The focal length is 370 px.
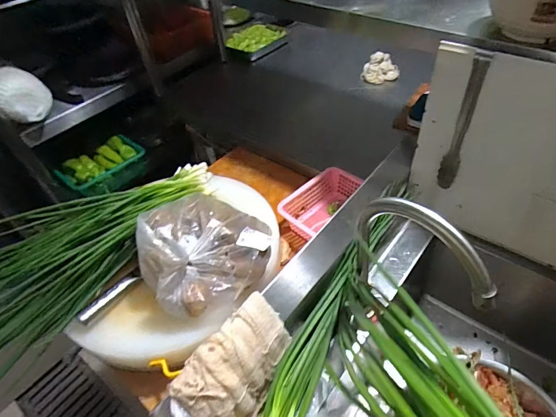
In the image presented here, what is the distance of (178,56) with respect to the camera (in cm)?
117.3

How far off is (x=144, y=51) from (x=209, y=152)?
36.7 cm

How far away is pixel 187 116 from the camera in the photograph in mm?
1284

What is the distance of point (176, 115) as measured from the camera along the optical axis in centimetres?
125.7

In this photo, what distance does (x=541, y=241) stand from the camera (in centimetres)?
55.3

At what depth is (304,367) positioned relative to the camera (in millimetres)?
485

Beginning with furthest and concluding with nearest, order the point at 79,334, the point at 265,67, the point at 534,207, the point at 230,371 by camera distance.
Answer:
the point at 265,67
the point at 79,334
the point at 534,207
the point at 230,371

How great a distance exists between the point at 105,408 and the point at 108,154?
858 mm

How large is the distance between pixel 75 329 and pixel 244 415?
31.2 centimetres

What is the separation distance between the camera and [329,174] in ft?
2.759

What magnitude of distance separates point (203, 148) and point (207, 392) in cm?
96.5

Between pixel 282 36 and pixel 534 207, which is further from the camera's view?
pixel 282 36

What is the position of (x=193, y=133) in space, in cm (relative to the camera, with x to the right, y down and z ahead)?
(-27.2, -24.5, 122.8)

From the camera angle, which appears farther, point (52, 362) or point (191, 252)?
point (52, 362)

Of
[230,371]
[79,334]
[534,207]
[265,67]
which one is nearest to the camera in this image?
[230,371]

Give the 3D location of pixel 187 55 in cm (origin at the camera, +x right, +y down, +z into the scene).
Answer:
(-28.2, -48.3, 119.4)

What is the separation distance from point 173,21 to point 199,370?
1.038 meters

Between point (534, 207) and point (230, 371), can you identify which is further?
point (534, 207)

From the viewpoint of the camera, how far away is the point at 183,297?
56.0 centimetres

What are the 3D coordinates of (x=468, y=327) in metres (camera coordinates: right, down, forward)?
(0.394, 0.247, 0.722)

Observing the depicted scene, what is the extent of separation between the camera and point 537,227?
0.548 metres

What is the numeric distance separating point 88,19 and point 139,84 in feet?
0.694

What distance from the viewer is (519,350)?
2.223 ft
